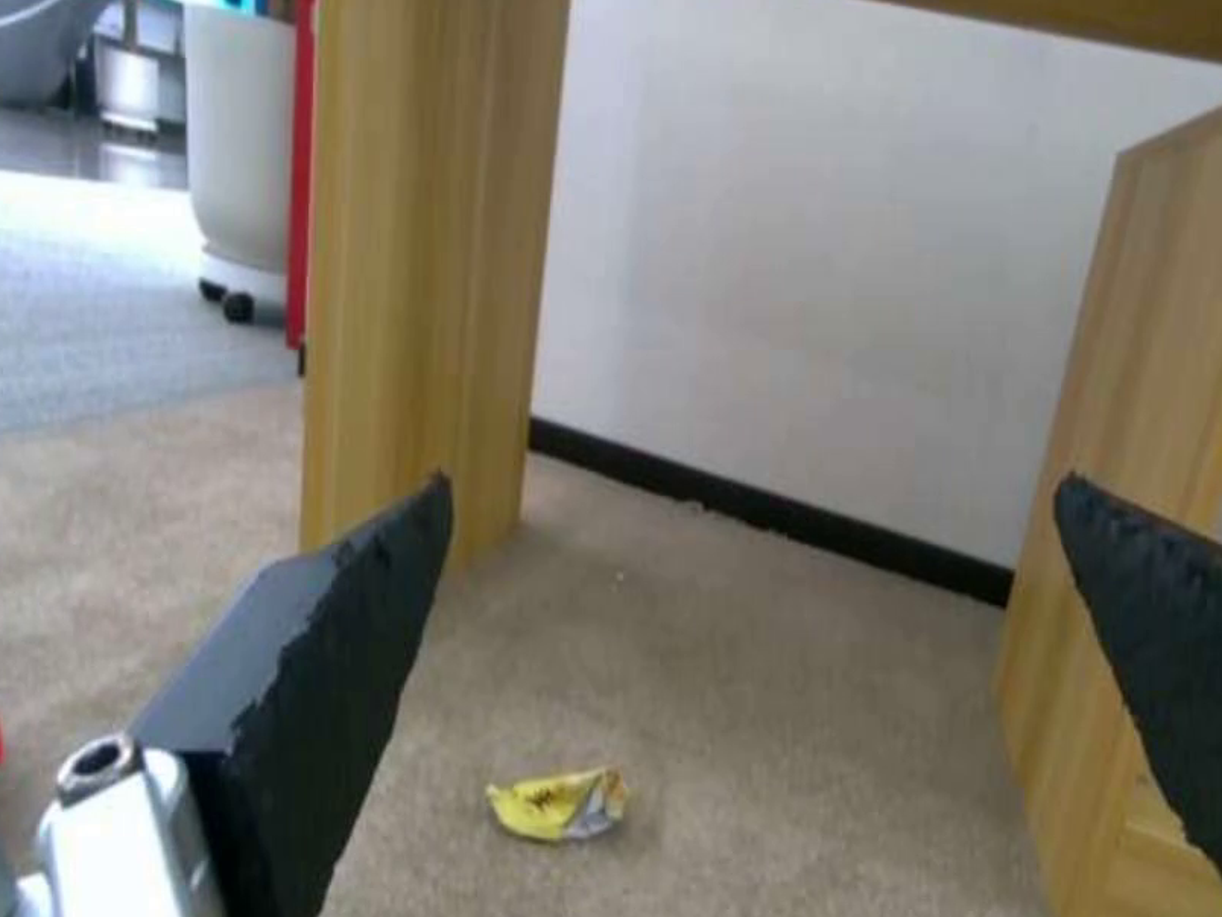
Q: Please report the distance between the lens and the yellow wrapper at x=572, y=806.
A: 60.0 centimetres.
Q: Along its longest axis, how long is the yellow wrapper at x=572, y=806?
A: 10.3 centimetres.
